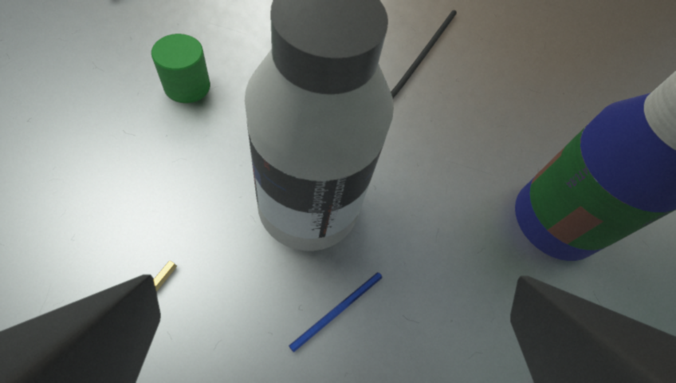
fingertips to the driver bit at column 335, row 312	left by 0.1 cm, then down by 4.5 cm, then forward by 4.8 cm
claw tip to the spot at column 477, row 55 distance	20.4 cm
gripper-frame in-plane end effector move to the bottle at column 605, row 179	right by 9.8 cm, then up by 1.3 cm
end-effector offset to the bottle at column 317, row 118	left by 0.5 cm, then up by 4.3 cm, then forward by 2.2 cm
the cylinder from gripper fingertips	14.2 cm
